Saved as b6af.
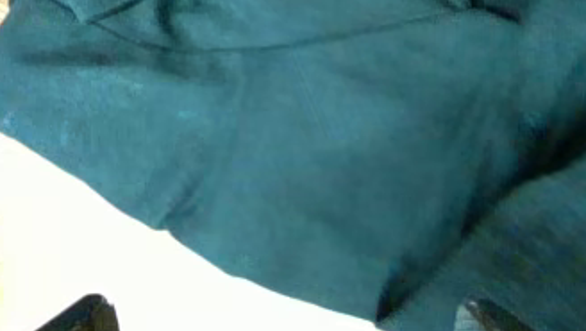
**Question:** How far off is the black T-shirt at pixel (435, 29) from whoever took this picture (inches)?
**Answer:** 6.2 inches.

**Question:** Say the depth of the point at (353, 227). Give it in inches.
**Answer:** 7.2 inches.

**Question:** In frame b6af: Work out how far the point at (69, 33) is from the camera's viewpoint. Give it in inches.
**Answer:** 8.8 inches.

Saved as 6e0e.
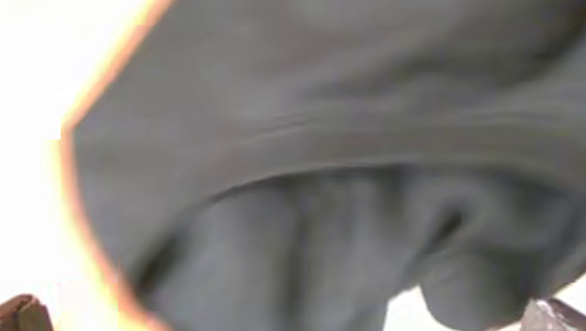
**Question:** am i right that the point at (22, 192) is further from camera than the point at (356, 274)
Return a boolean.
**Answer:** True

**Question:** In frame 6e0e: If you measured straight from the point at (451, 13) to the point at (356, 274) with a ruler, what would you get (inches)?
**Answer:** 3.8 inches.

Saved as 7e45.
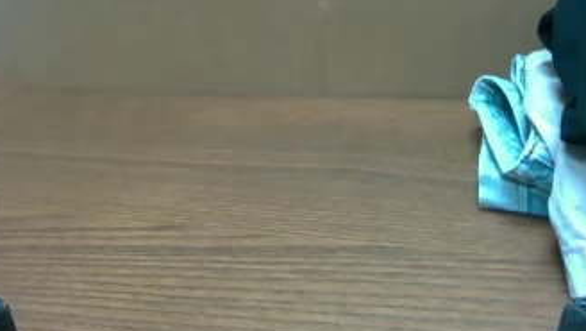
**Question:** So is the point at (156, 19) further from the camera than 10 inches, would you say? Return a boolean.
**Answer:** True

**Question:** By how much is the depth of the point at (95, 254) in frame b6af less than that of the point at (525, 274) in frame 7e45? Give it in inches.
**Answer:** 2.4 inches.

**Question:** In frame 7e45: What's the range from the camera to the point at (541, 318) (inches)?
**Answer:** 13.6 inches.

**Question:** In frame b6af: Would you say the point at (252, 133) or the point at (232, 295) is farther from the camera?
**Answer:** The point at (232, 295).

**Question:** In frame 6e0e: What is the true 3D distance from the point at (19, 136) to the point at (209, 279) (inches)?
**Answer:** 9.6 inches.

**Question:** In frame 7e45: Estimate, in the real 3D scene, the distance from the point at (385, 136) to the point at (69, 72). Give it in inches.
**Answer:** 16.0 inches.

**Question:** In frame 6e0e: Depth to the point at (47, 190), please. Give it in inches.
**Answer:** 17.5 inches.

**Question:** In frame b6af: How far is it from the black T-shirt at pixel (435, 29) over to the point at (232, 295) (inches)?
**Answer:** 6.5 inches.

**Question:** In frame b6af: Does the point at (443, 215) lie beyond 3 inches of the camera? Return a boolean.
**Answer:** True

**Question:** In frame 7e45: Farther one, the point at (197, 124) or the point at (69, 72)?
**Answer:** The point at (69, 72).

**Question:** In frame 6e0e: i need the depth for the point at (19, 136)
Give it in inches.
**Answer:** 15.4 inches.

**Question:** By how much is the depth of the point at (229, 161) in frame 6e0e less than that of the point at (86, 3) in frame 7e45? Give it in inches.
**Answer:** 17.2 inches.

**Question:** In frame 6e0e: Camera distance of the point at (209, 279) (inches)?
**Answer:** 8.4 inches.

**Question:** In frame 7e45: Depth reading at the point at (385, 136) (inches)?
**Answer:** 21.8 inches.

